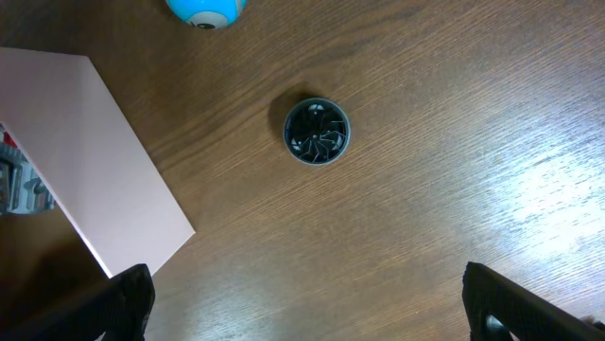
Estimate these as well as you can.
Give the pixel coordinates of the small black round disc. Write "NOT_FOUND" for anything that's not in the picture. -> (317, 131)
